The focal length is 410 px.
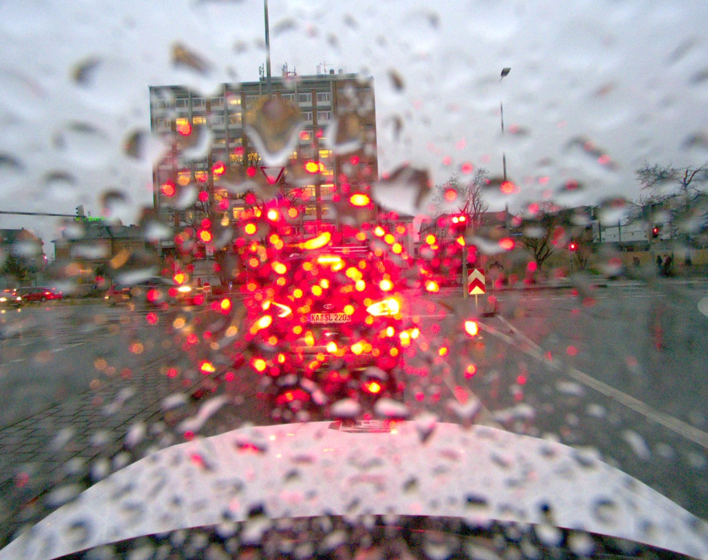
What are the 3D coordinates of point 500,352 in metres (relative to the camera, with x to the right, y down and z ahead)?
(4.27, 2.06, 12.09)

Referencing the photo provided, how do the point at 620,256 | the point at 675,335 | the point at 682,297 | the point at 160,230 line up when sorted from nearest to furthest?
the point at 675,335
the point at 682,297
the point at 620,256
the point at 160,230

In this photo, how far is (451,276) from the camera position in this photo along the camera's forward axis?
1258cm

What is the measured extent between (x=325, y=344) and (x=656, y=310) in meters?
11.2

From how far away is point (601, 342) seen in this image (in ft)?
25.2

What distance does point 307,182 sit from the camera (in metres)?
12.8

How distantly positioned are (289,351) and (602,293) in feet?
52.5

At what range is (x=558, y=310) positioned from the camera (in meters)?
11.8

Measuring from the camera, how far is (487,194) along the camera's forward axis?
1211cm

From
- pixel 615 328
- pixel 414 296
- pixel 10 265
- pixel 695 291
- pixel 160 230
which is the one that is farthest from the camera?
pixel 160 230

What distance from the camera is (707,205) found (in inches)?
1710

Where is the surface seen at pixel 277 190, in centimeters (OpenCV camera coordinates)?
(-238, -274, 1266)

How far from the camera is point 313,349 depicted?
15.5ft

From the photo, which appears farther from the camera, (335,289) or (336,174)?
(336,174)

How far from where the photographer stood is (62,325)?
52.5m

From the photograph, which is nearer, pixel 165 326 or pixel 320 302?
pixel 320 302

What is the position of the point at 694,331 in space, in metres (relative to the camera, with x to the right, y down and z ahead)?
(7.08, 1.04, 8.57)

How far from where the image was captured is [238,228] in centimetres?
1260

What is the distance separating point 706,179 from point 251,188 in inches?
2067

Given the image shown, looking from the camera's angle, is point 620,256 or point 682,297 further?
point 620,256

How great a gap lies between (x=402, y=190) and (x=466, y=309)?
550cm

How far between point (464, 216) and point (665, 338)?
19.6 feet

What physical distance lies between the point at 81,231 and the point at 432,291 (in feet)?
184
